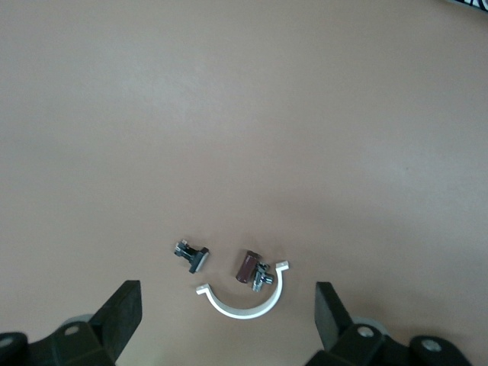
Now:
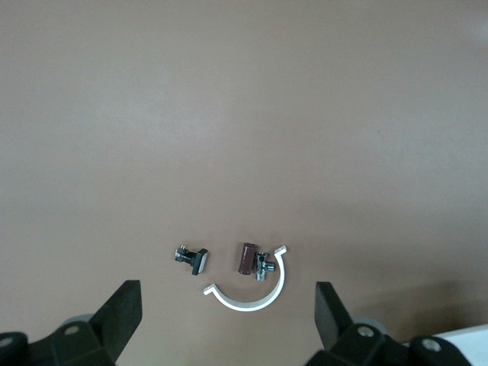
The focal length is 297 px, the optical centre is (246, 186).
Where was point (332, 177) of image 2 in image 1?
[350, 204]
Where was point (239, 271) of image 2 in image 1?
[237, 277]
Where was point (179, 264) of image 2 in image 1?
[177, 258]
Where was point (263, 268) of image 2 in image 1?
[261, 279]
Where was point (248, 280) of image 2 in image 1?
[242, 288]
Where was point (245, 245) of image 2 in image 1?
[249, 254]
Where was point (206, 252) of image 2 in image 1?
[207, 251]
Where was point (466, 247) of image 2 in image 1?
[463, 299]
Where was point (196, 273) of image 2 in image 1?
[193, 271]
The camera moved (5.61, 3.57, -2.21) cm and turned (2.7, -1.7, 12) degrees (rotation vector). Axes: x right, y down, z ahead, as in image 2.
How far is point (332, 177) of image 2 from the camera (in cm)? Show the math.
In image 1: (350, 204)
Lens distortion: small
With the camera's turn undone = (350, 204) rotated by (-2.7, 1.7, -12) degrees = (363, 195)
Disparity in x = 363 - 332 = 31 px
Pixels from centre = 363 - 246 = 117 px
Depth = (focal length × move right - pixels from centre × move ahead) / disparity = (297 × 5.61 - 117 × (-2.21)) / 31 = (1666.17 - (-258.57)) / 31 = 1924.74 / 31 = 62.1 cm
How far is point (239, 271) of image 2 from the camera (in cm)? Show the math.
In image 1: (237, 277)
Lens distortion: small
With the camera's turn undone = (237, 277) rotated by (-2.7, 1.7, -12) degrees = (267, 291)
Disparity in x = 267 - 239 = 28 px
Pixels from centre = 267 - 246 = 21 px
Depth = (focal length × move right - pixels from centre × move ahead) / disparity = (297 × 5.61 - 21 × (-2.21)) / 28 = (1666.17 - (-46.41)) / 28 = 1712.58 / 28 = 61.2 cm
